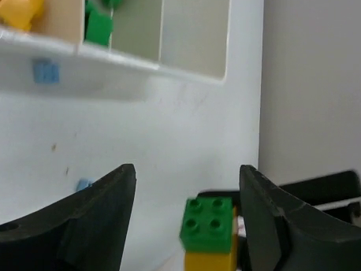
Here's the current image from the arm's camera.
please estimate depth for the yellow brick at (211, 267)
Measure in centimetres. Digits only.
20.3
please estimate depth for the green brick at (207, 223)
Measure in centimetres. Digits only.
19.9
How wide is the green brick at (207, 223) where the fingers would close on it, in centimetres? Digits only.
3.3
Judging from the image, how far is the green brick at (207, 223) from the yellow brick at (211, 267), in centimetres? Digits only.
3.0
